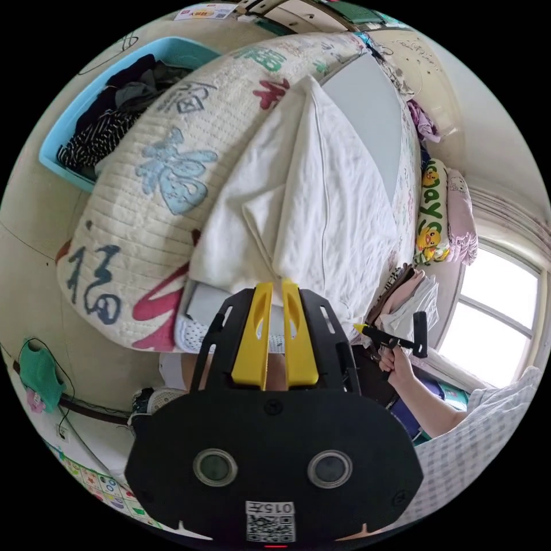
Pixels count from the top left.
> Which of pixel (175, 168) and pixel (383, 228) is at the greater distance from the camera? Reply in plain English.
pixel (383, 228)
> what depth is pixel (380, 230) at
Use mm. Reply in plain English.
Looks like 376 mm.
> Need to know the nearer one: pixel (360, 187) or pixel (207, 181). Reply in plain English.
Pixel (207, 181) is closer to the camera.
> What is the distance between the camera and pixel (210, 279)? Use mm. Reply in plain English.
It's roughly 163 mm from the lens.
